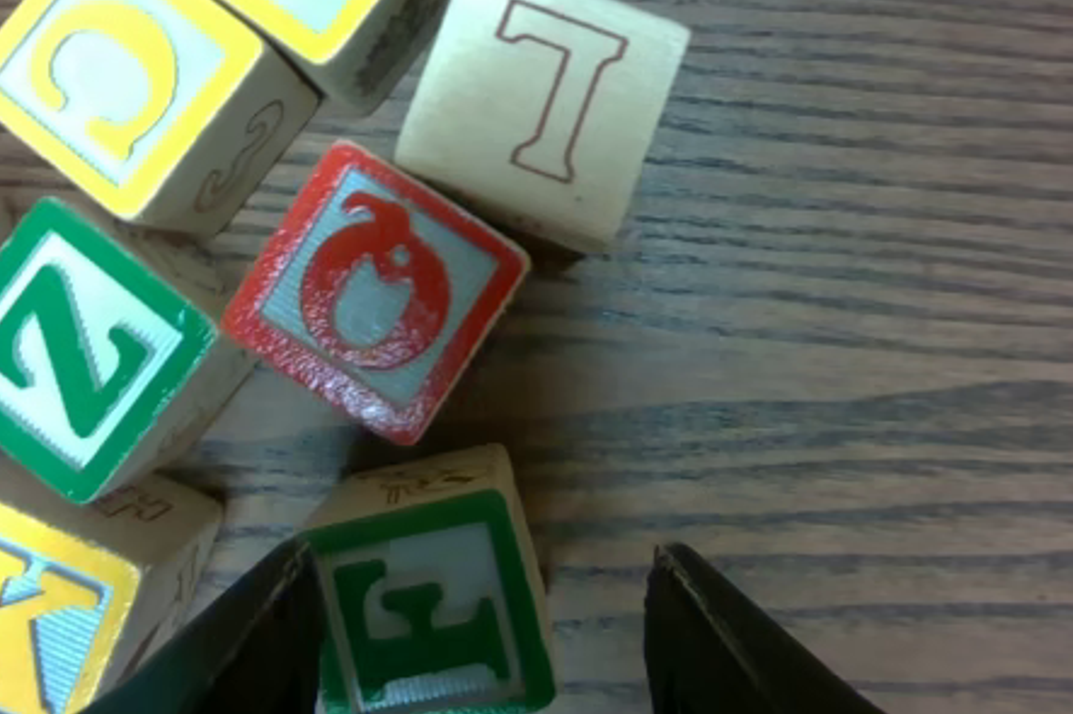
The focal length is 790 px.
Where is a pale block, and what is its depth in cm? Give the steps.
Pixel: (553, 61)
Opposite edges: (426, 63), (649, 145)
Size in pixels = sqrt((649 - 426)**2 + (145 - 63)**2) = 238 px
Actual size ~ 3.0 cm
Distance from the camera = focal length * actual size / size in pixels = 790 * 3.0 / 238 = 10.0 cm
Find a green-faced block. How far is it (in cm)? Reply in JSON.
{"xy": [81, 359], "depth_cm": 10.0}
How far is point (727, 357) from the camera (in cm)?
12.8
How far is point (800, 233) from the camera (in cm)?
12.7
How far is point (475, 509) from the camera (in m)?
0.10
